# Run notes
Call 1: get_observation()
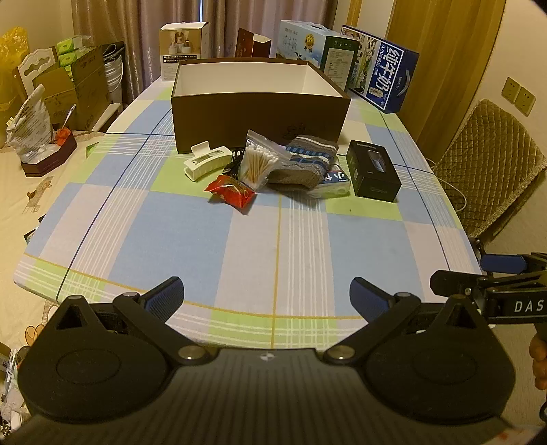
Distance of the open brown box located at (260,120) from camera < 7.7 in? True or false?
False
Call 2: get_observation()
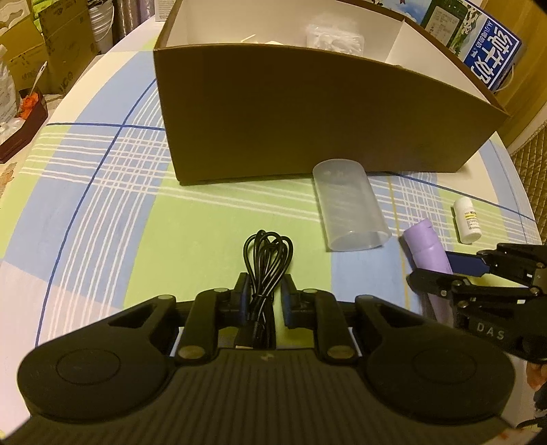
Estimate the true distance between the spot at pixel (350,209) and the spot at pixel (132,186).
About 7.1 in
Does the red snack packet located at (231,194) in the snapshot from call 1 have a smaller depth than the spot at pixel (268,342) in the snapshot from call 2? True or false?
False
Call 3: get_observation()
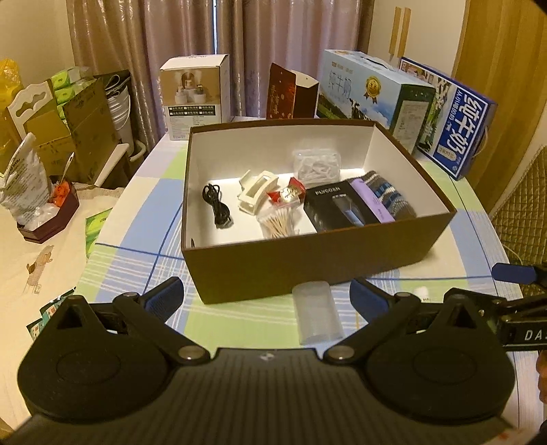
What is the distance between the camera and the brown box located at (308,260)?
About 10.6 in
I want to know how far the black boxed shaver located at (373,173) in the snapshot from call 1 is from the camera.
About 16.4 in
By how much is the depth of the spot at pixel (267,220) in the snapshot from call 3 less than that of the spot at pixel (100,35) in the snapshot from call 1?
31.9 in
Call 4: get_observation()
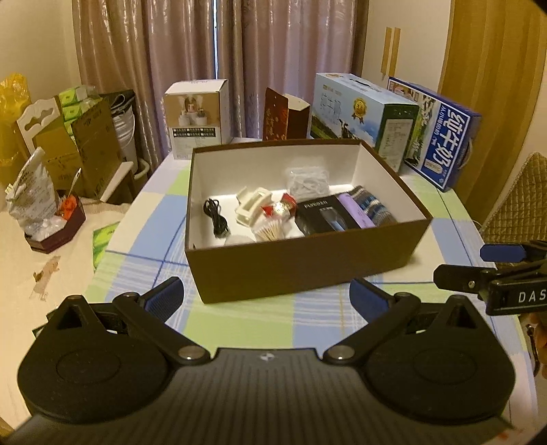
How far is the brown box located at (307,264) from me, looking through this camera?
About 12.6 in
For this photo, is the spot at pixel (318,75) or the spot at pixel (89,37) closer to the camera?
The spot at pixel (318,75)
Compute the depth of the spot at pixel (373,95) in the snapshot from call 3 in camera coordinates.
About 17.8 in
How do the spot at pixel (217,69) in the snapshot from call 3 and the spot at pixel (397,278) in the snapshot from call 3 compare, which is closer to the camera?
The spot at pixel (397,278) in the snapshot from call 3
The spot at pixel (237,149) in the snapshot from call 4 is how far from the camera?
About 18.0 in
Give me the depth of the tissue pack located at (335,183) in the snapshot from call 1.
About 16.2 in
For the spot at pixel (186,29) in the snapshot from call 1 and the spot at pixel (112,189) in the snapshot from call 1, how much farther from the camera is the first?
About 7.1 in
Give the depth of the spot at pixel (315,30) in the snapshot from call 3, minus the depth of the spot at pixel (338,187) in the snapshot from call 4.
20.1 in
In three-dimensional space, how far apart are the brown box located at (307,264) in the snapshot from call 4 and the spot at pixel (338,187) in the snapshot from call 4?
About 11.3 in
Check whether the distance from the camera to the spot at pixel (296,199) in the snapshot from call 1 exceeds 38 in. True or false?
False
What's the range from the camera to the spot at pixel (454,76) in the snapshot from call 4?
About 19.5 in
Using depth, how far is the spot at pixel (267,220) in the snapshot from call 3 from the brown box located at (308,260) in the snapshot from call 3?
About 5.1 in
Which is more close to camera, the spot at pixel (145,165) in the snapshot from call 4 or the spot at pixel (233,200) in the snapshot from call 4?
The spot at pixel (233,200) in the snapshot from call 4
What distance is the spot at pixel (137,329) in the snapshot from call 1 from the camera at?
About 2.7 in
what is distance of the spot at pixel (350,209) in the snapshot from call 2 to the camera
About 7.4 in
